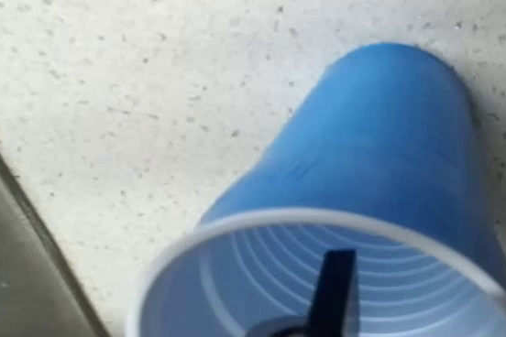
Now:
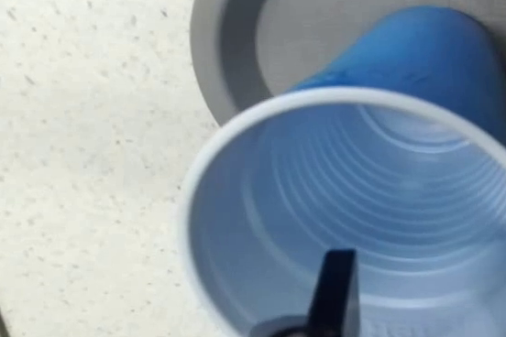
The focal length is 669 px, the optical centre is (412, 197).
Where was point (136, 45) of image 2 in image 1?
out of view
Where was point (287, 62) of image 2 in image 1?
out of view
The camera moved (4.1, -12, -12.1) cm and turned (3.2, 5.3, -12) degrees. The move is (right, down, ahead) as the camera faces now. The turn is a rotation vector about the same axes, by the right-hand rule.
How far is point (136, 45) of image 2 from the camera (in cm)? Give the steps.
Match in image 1: out of view, so can't triangulate
Estimated depth ≈ 27.3 cm
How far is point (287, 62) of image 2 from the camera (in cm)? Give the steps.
Match in image 1: out of view, so can't triangulate
Estimated depth ≈ 26.3 cm
